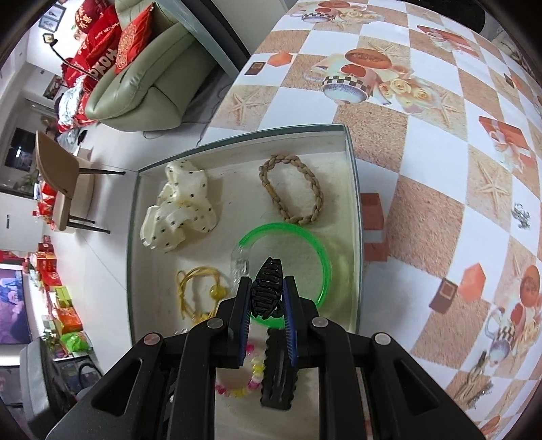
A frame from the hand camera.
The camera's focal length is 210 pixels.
Estimate the distance that separates the spot at pixel [353, 205] and the spot at pixel [199, 344]. Answer in mm. Return JSON. -> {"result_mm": 126}
Distance of the spot at pixel [362, 141] from the lens in mm? Return JSON. -> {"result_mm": 149}
What depth would a depth sensor at the camera report for the spot at pixel [307, 400] in mm? Return JSON. -> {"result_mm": 134}
From the camera, how far is the spot at pixel [292, 158] in mm? Return JSON. -> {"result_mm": 161}
What is the distance between the camera and the spot at pixel [199, 344] in mm? Return JSON. -> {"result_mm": 63}
Work out how far the spot at pixel [353, 205] is from the camera's viewpoint. Answer in mm. Return JSON. -> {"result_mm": 136}
